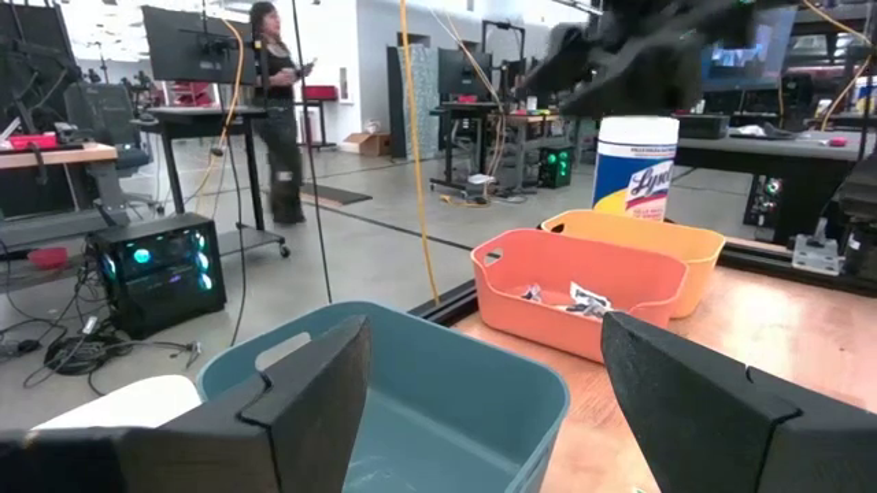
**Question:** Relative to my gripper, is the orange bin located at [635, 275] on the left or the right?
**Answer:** right

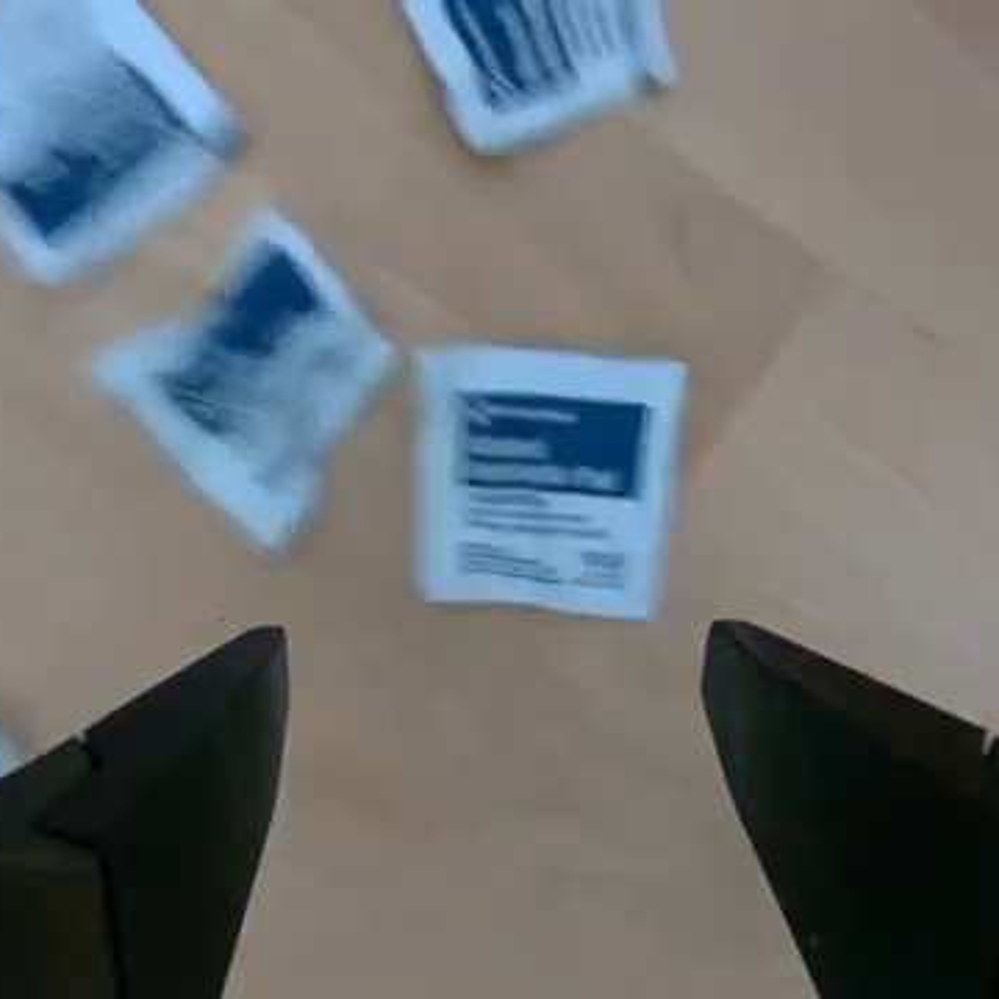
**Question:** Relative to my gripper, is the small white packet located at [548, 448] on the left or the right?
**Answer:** right

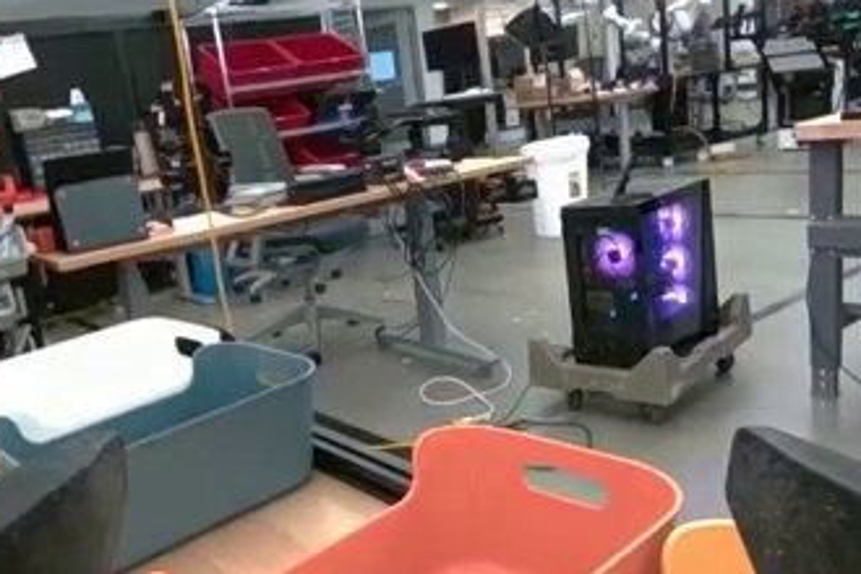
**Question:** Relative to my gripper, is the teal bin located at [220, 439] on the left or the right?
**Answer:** left

